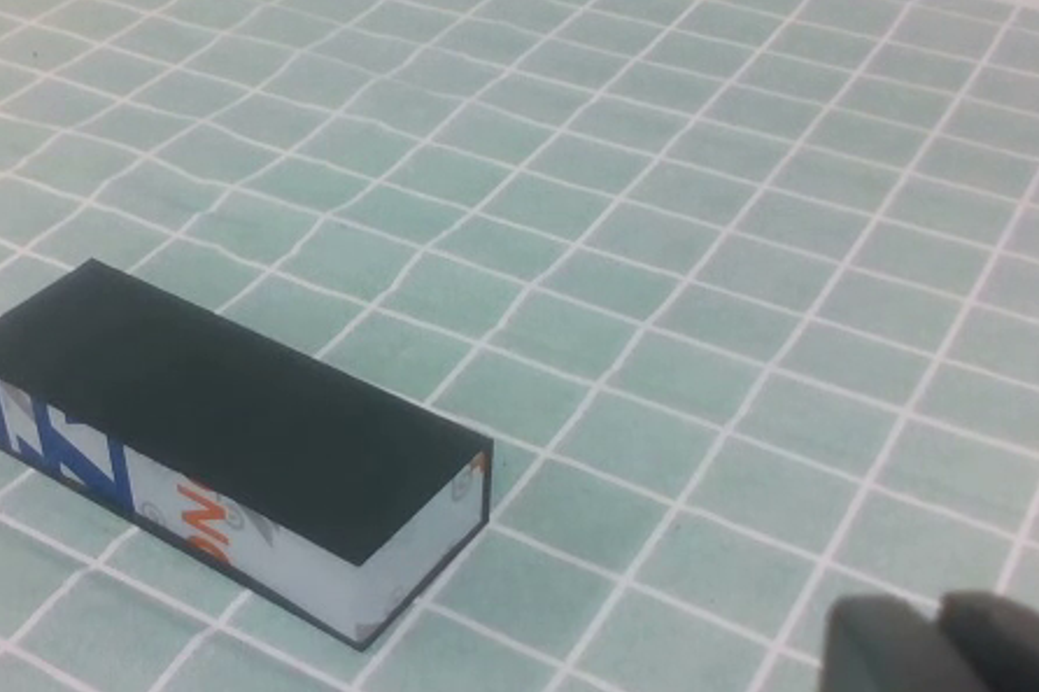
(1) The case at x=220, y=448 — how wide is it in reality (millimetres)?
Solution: roughly 75 mm
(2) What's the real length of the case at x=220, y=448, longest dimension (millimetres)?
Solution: roughly 175 mm
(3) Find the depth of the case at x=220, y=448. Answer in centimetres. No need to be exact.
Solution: roughly 43 cm
